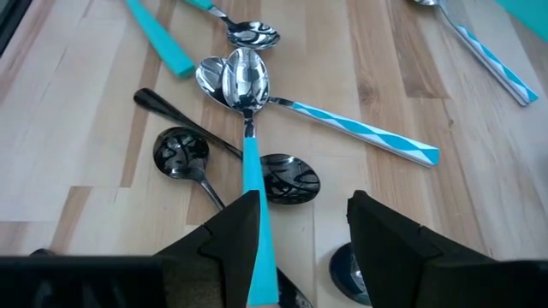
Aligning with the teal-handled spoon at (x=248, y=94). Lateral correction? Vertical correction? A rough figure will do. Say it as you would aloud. thirty-three millimetres left, twenty-three millimetres up
